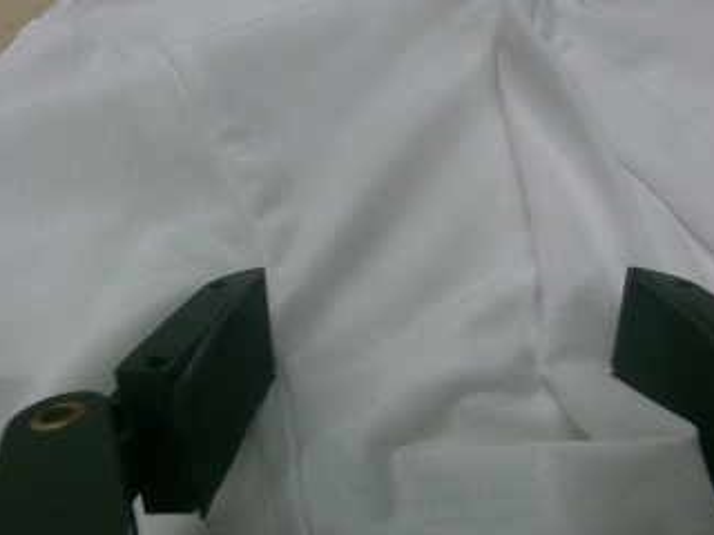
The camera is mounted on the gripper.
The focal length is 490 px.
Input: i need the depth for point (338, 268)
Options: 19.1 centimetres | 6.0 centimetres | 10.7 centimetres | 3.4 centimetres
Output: 10.7 centimetres
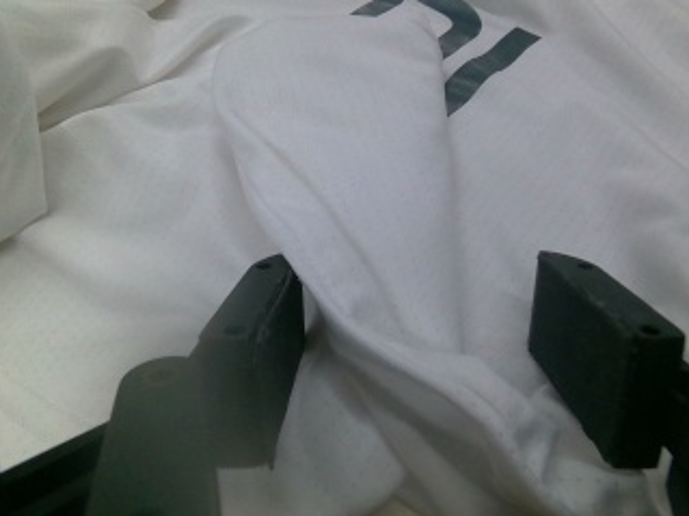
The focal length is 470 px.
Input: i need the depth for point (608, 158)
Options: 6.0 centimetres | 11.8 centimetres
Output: 11.8 centimetres
